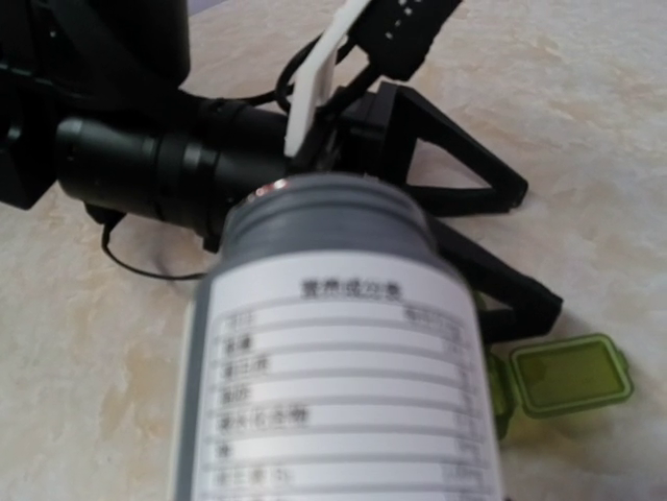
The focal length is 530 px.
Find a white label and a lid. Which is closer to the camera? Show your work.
White label: pixel (346, 394), depth: about 6.2 cm
Lid: pixel (575, 375), depth: about 17.3 cm
Depths: 6.2 < 17.3
Answer: white label
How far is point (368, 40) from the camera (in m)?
0.17
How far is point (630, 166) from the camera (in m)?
0.27
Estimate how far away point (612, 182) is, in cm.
26.4
